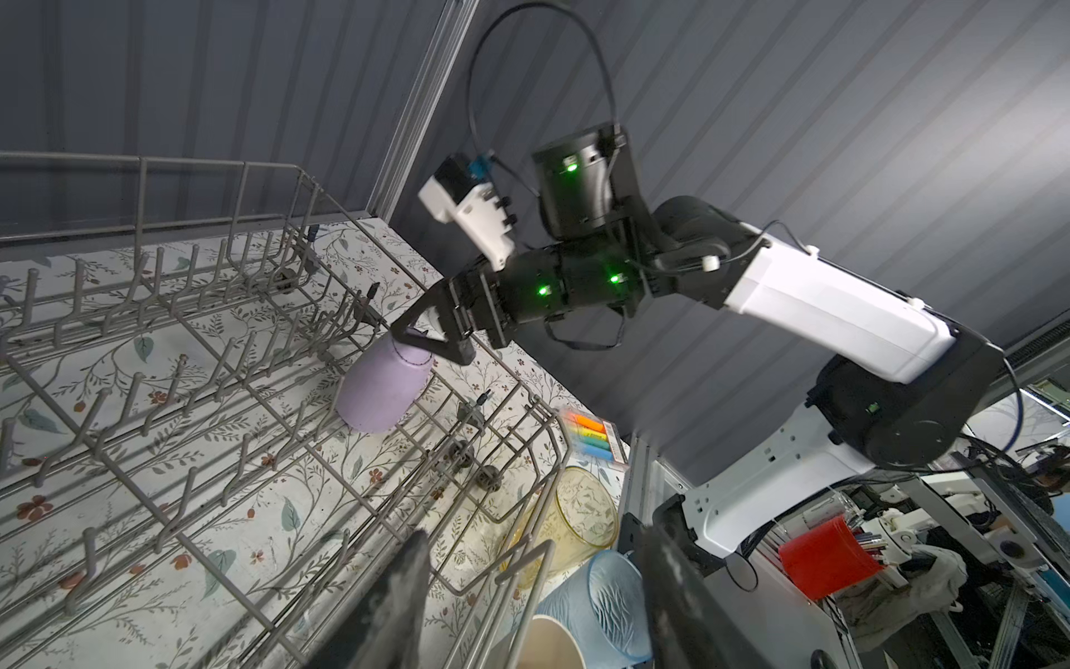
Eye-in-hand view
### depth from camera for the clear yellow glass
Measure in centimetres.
38.0

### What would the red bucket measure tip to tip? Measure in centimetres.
14.7

